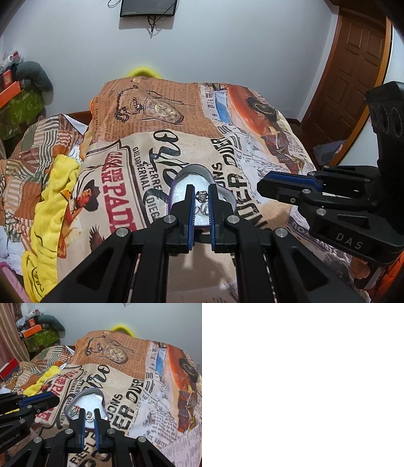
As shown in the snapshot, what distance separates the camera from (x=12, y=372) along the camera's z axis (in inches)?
29.05

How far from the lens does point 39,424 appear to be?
0.20m

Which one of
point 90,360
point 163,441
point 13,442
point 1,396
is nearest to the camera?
point 13,442

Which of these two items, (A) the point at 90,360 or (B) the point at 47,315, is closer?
(A) the point at 90,360

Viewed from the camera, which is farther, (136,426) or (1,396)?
(136,426)

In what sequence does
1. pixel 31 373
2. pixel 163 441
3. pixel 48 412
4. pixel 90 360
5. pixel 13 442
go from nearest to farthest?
1. pixel 13 442
2. pixel 163 441
3. pixel 48 412
4. pixel 90 360
5. pixel 31 373

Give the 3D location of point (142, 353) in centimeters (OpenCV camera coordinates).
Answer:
(24.1, -17.6, 52.1)

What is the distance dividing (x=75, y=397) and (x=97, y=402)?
56 mm

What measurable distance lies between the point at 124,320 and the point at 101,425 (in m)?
1.28

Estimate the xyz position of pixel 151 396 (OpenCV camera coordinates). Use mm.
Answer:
(164, 35, 293)

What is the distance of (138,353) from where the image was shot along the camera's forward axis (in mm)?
519

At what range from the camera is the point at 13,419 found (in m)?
0.07

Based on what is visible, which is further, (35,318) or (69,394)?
(35,318)

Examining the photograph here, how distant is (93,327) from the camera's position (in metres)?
1.23

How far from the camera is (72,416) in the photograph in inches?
8.58

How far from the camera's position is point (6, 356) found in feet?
3.47

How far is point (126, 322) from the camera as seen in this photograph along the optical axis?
103.7 centimetres

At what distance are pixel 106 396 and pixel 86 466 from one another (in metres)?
0.18

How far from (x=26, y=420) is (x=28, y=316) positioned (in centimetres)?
170.0

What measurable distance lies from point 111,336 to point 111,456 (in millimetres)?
595

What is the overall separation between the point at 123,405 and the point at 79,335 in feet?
4.76

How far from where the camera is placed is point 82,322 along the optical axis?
3.999 ft

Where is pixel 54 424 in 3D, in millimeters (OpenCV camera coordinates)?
(-115, 100, 222)
